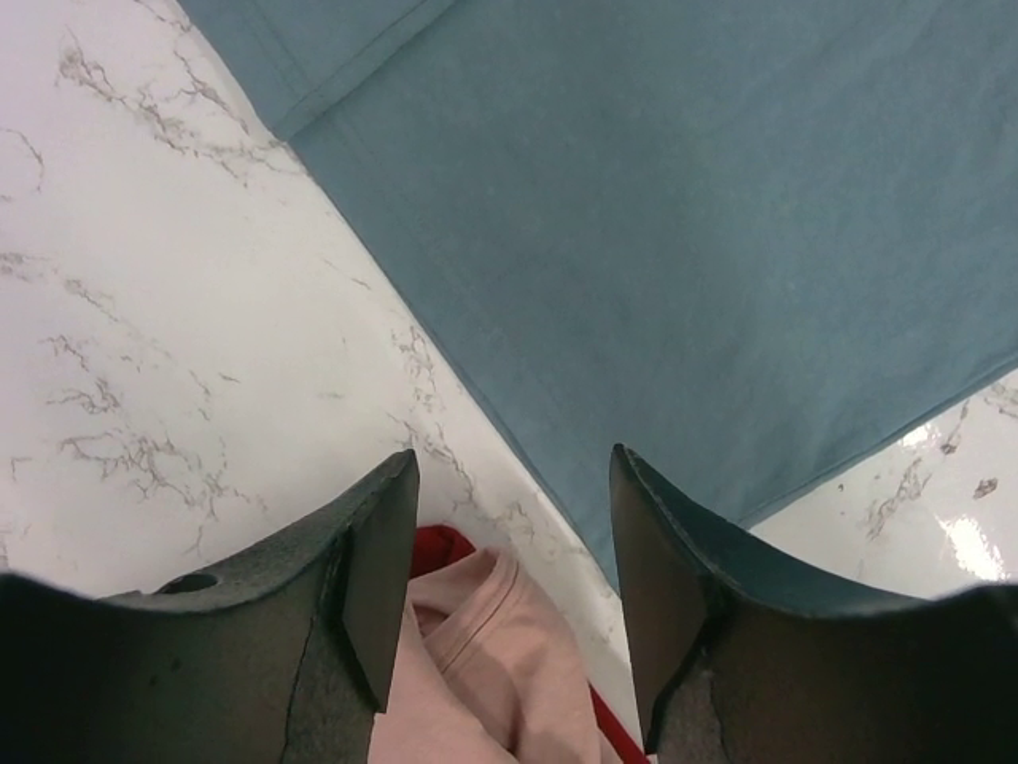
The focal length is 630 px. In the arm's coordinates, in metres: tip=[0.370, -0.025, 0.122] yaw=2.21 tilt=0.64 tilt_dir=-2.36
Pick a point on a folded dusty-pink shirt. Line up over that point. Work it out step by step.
Folded dusty-pink shirt: pixel (495, 670)
Going straight down, the gripper lands at: (541, 364)
Error right in the picture ≈ -0.012 m
Error up in the picture ≈ -0.096 m
Picture right, in the arm's axes = (cos(yaw), sin(yaw)) = (cos(2.21), sin(2.21)) = (-0.597, 0.803)
Picture up, in the arm's axes = (-sin(yaw), cos(yaw)) = (-0.803, -0.597)
Move = error right * picture right + error up * picture up = -0.012 * (-0.597, 0.803) + (-0.096) * (-0.803, -0.597) = (0.084, 0.048) m
Goal = tip + move = (0.370, -0.025) + (0.084, 0.048) = (0.454, 0.023) m
Length of the move = sqrt(0.084^2 + 0.048^2) = 0.097 m
Lined up before moving (within 0.02 m)? 0.097 >= 0.02, so no
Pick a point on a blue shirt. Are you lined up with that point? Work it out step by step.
Blue shirt: pixel (716, 239)
Going straight down, the gripper lands at: (541, 364)
Error right in the picture ≈ 0.066 m
Error up in the picture ≈ 0.049 m
Picture right, in the arm's axes = (cos(yaw), sin(yaw)) = (cos(2.21), sin(2.21)) = (-0.597, 0.803)
Picture up, in the arm's axes = (-sin(yaw), cos(yaw)) = (-0.803, -0.597)
Move = error right * picture right + error up * picture up = 0.066 * (-0.597, 0.803) + 0.049 * (-0.803, -0.597) = (-0.079, 0.024) m
Goal = tip + move = (0.370, -0.025) + (-0.079, 0.024) = (0.291, -0.001) m
Length of the move = sqrt((-0.079)^2 + 0.024^2) = 0.083 m
Lined up (within 0.02 m)? 0.083 >= 0.02, so no
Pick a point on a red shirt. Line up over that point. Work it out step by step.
Red shirt: pixel (433, 549)
Going straight down, the gripper lands at: (541, 364)
Error right in the picture ≈ -0.046 m
Error up in the picture ≈ -0.082 m
Picture right, in the arm's axes = (cos(yaw), sin(yaw)) = (cos(2.21), sin(2.21)) = (-0.597, 0.803)
Picture up, in the arm's axes = (-sin(yaw), cos(yaw)) = (-0.803, -0.597)
Move = error right * picture right + error up * picture up = -0.046 * (-0.597, 0.803) + (-0.082) * (-0.803, -0.597) = (0.093, 0.012) m
Goal = tip + move = (0.370, -0.025) + (0.093, 0.012) = (0.463, -0.013) m
Length of the move = sqrt(0.093^2 + 0.012^2) = 0.094 m
Lined up before moving (within 0.02 m)? 0.094 >= 0.02, so no
